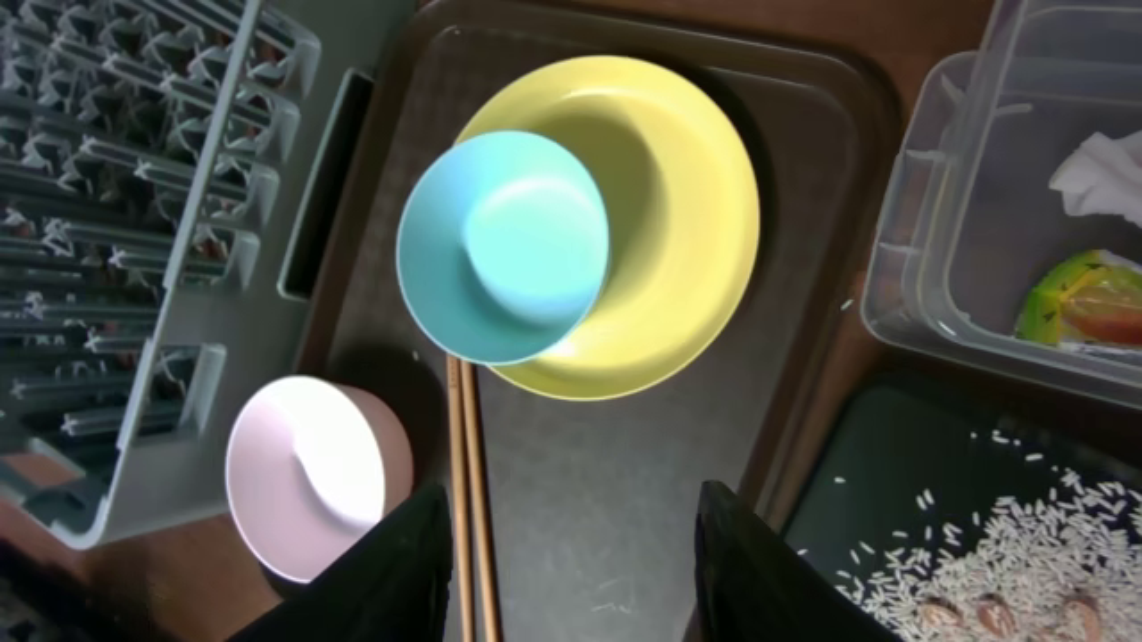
width across the blue bowl seen at (x=504, y=248): 11.5 centimetres
depth of the yellow plate: 30.9 centimetres
true distance the pink bowl seen at (x=320, y=473) to the blue bowl seen at (x=504, y=248): 19.4 centimetres
the white napkin or the blue bowl seen at (x=504, y=248) farther away: The blue bowl
